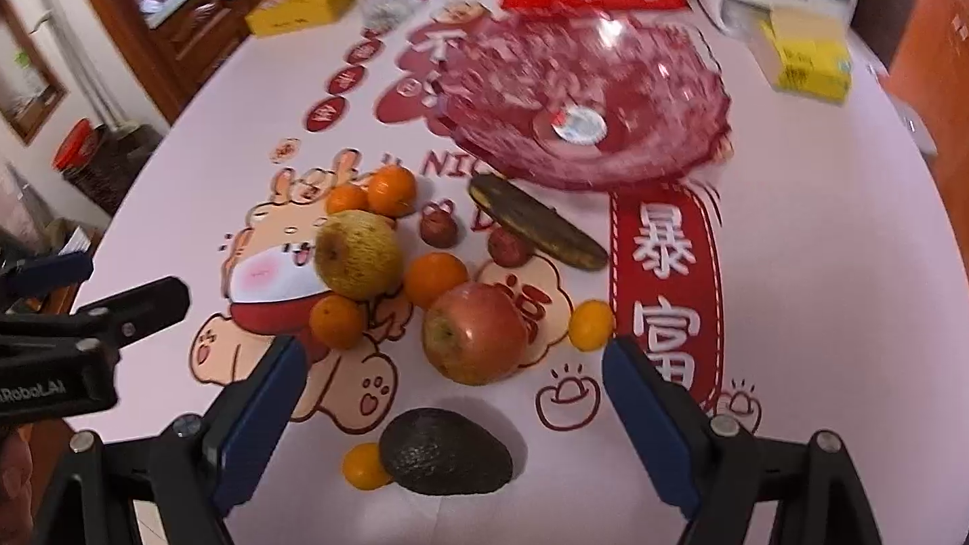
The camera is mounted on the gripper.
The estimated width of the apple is 2.6 in.
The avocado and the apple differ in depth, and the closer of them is the avocado.
